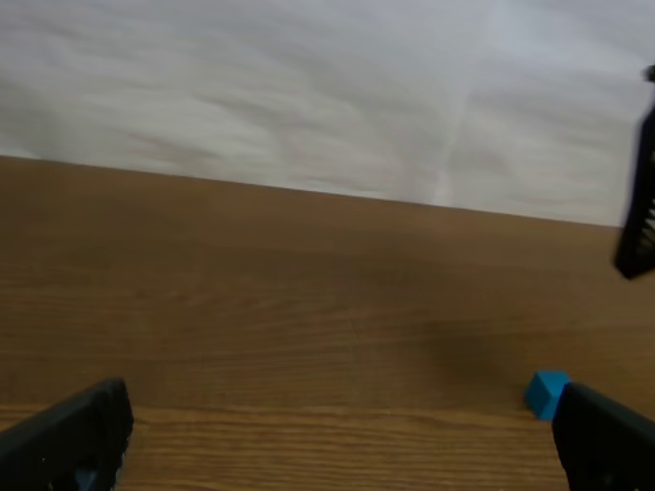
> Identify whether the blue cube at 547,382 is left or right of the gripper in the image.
right
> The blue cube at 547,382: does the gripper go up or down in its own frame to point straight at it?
Down.
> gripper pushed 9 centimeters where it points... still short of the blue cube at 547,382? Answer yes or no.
Yes.
